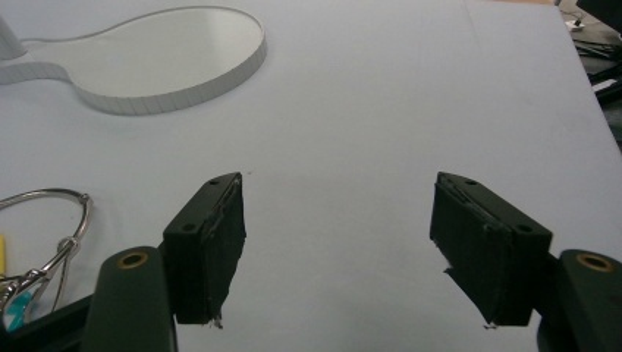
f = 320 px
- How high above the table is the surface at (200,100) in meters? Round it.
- 0.00 m
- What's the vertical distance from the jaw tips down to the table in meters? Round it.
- 0.06 m
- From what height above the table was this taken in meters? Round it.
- 0.15 m
